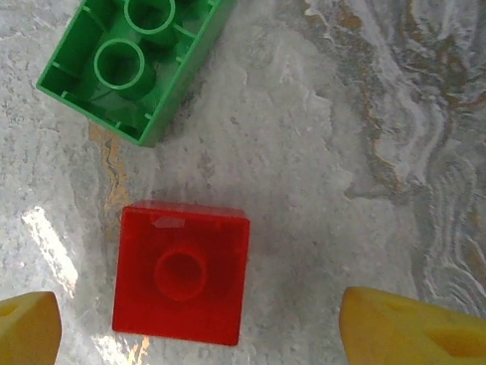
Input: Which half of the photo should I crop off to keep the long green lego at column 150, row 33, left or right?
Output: Right
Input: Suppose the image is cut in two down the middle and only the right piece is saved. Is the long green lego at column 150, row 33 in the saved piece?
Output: No
